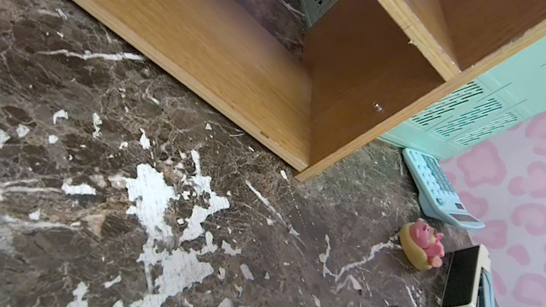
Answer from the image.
The width across the pink bear figurine at pixel (420,242) works out to 49 mm.
The pink bear figurine at pixel (420,242) has a depth from the camera of 470 mm.
